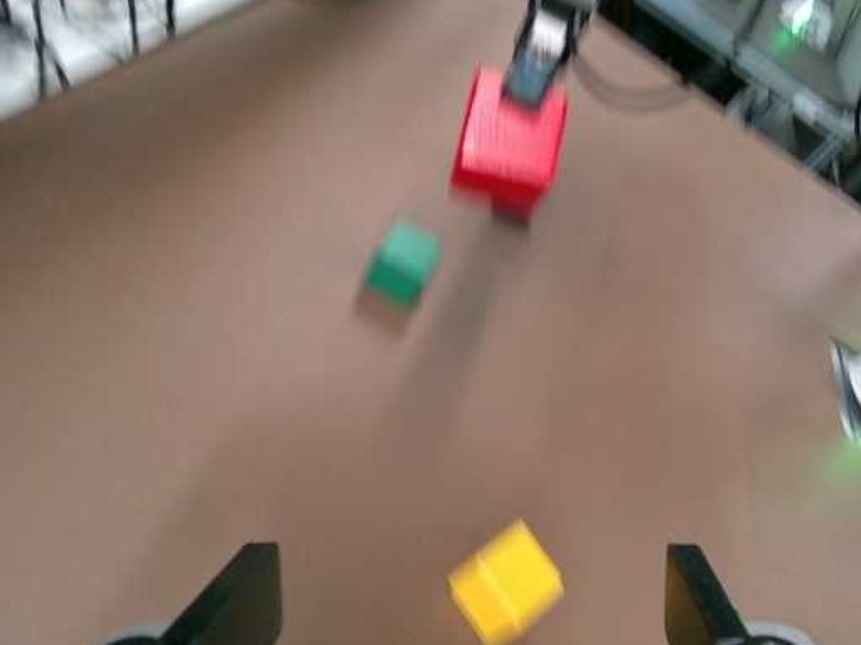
Tell the distance of the fingers tips to the red block at pixel (518, 181). Give it in cm.
Answer:
38.4cm
